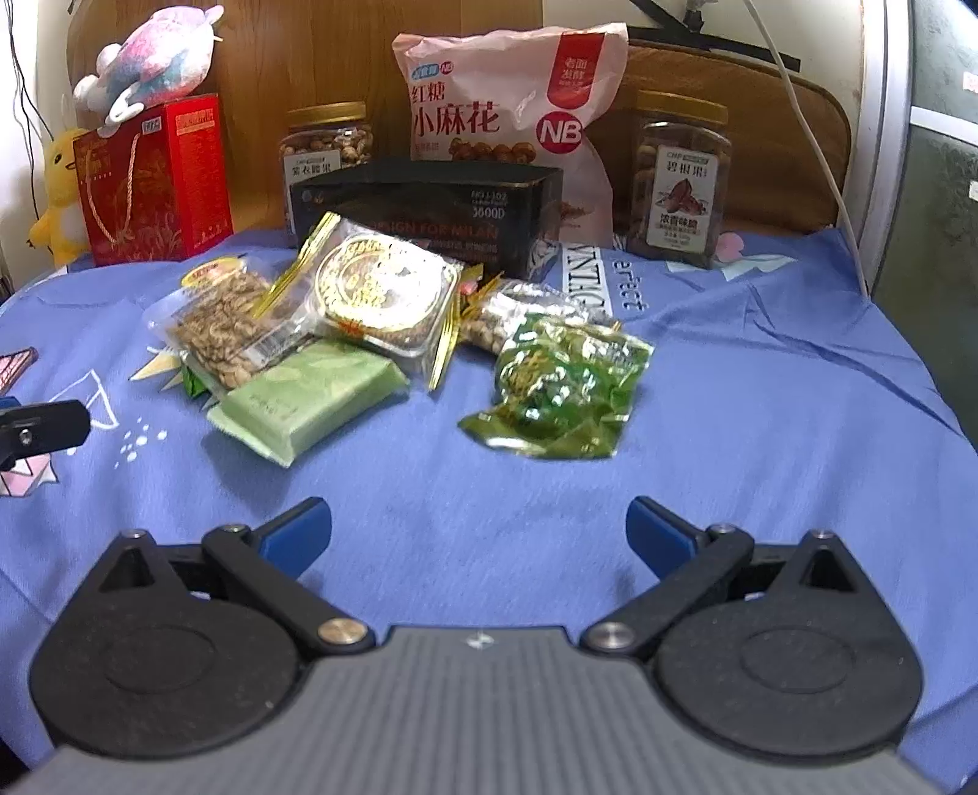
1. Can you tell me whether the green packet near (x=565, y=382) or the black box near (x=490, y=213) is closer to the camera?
green packet
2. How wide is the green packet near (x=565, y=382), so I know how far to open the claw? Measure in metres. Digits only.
0.070
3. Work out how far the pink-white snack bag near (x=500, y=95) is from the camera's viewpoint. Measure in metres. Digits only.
0.366
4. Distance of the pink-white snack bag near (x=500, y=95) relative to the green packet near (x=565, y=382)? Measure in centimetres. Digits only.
31.5
